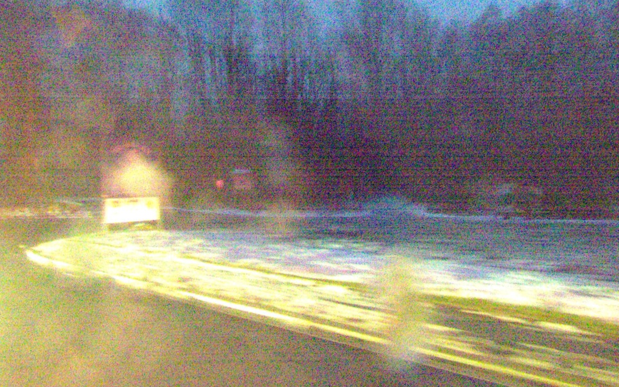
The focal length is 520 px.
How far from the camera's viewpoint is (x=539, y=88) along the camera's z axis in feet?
141

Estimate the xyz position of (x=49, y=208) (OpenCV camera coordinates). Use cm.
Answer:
(-1162, 65, 2322)

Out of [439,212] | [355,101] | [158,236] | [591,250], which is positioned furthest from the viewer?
[355,101]

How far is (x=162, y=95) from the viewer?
2160 inches

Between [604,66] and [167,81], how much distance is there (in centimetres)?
4668

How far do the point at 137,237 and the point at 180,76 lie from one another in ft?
168

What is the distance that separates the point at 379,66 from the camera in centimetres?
4977

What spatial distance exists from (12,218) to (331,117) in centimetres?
4769

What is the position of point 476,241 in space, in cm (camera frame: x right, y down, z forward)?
(468, 130, 1457)

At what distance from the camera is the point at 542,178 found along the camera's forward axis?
1591 inches

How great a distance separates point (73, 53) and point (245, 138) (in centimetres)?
1578

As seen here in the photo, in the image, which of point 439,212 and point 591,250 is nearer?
point 591,250

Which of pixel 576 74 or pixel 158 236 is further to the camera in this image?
pixel 576 74

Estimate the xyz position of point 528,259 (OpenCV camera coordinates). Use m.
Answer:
(4.46, 1.31, 10.63)

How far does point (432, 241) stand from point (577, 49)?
32515mm

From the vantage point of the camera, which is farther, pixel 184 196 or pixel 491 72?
pixel 491 72

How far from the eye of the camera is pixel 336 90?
58.6m

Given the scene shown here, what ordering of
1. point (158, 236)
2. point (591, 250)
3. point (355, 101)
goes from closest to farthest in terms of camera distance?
point (591, 250)
point (158, 236)
point (355, 101)

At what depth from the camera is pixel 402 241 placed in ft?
48.3

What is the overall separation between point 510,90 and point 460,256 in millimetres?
39037

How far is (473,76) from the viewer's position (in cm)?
4357

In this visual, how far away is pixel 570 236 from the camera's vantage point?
16.2 meters

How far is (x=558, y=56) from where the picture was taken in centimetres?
3599
